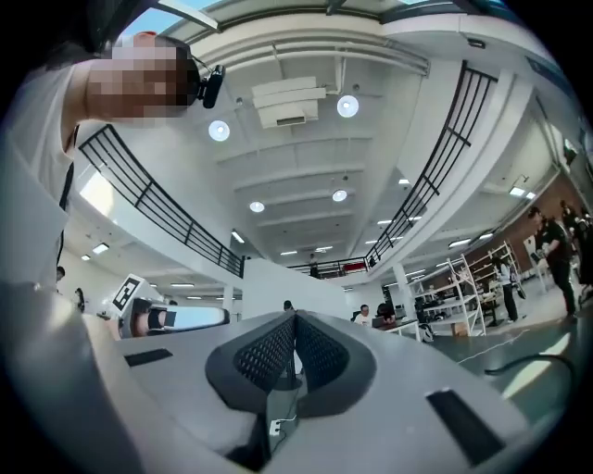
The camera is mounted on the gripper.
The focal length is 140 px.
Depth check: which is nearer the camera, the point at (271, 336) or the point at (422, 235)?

the point at (271, 336)

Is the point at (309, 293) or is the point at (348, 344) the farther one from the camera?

the point at (309, 293)

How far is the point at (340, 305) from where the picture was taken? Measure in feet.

roughly 15.2ft

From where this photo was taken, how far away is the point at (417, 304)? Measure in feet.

roughly 10.5ft

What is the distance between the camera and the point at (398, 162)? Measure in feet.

roughly 10.7ft

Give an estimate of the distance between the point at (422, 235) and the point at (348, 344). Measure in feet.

roughly 13.6ft

